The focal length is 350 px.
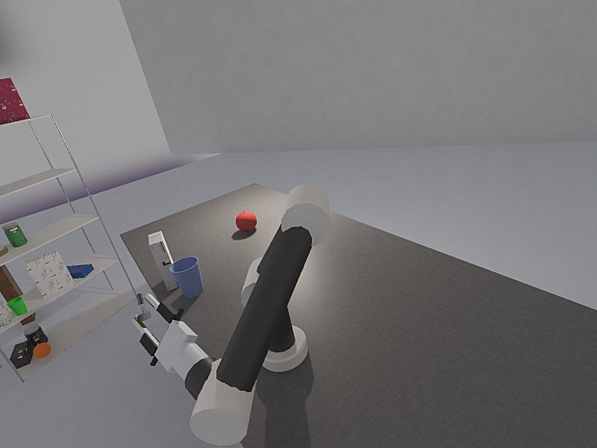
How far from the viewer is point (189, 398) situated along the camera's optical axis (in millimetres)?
1528

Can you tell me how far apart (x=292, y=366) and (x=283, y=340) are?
59mm

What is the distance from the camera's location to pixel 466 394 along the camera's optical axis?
633 mm

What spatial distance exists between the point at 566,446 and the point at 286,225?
541 millimetres

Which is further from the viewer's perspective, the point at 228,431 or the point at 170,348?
the point at 170,348

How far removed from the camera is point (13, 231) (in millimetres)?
1823

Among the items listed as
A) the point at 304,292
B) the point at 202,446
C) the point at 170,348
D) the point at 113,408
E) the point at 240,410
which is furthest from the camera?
the point at 113,408

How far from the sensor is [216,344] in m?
0.86

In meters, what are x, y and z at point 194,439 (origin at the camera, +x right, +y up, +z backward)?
(-0.397, -0.821, -1.352)

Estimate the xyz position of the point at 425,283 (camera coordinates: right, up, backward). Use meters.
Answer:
(0.333, -0.155, -0.929)

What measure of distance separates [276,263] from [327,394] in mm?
296

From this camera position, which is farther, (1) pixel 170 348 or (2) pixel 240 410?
(1) pixel 170 348

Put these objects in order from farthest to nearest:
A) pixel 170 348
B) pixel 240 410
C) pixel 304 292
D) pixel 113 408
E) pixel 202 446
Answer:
pixel 113 408, pixel 202 446, pixel 304 292, pixel 170 348, pixel 240 410

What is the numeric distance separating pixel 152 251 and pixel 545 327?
39.73 inches

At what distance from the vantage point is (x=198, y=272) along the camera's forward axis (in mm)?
1048

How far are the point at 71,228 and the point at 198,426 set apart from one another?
1.86 metres

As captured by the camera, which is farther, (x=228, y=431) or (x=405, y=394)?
(x=405, y=394)

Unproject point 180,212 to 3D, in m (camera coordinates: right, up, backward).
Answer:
(-0.579, 0.057, -1.746)

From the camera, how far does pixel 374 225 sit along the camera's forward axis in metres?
2.63

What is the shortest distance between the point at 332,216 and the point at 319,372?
75.0 cm

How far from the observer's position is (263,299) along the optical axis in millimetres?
572

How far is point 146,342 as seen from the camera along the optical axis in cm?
69.8

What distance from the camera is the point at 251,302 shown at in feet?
1.90
